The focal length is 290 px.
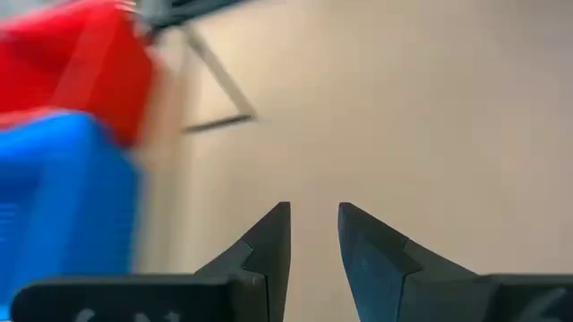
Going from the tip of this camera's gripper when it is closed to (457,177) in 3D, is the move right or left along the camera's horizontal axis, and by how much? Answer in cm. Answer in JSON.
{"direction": "right", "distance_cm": 16.7}

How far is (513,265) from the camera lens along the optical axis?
0.854ft

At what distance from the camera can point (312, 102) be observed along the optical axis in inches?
15.73

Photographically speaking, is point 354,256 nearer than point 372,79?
Yes

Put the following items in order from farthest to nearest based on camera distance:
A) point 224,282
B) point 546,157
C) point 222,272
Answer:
point 546,157
point 222,272
point 224,282

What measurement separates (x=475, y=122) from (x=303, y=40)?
27.0 centimetres

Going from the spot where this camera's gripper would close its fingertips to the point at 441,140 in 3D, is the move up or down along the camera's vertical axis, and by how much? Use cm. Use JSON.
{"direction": "up", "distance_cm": 4.5}

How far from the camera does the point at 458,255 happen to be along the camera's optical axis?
0.908ft

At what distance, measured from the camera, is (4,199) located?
0.253 meters

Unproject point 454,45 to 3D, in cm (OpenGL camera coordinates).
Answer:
(21.0, 15.1, -36.4)

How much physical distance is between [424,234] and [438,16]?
0.295 m

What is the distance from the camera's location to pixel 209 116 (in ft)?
1.479

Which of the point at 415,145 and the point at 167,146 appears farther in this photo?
the point at 167,146

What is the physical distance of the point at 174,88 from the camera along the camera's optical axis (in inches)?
19.79

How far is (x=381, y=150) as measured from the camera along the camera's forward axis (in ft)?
1.120

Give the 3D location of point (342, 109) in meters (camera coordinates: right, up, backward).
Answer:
(0.070, 0.072, -0.380)

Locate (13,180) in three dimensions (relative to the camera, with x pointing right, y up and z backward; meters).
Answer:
(-0.231, -0.013, -0.241)

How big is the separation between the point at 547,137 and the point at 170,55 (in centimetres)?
57.6

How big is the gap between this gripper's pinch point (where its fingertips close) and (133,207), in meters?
0.166

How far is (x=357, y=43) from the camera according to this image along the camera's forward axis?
41.4 centimetres

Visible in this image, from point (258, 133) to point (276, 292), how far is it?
13.78 inches

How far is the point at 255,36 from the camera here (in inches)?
19.25

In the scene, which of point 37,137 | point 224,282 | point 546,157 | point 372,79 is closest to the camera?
point 224,282

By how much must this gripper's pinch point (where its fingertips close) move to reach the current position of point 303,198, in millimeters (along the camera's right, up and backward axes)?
(8, -22, -240)

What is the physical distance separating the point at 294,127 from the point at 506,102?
0.246m

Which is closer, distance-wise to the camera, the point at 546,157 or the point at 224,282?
the point at 224,282

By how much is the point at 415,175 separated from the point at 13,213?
38.8cm
